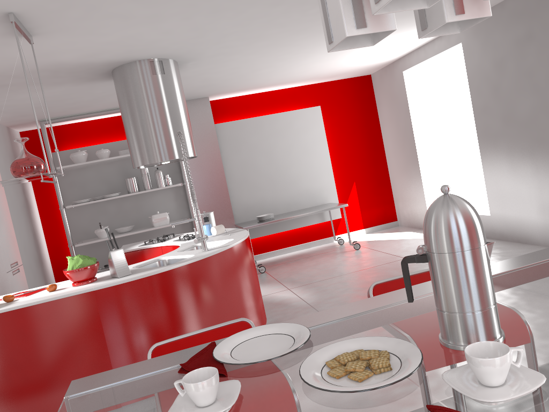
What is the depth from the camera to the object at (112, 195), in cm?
634.4
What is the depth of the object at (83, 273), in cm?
317.2
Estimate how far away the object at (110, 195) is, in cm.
634.3
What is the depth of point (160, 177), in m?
6.401
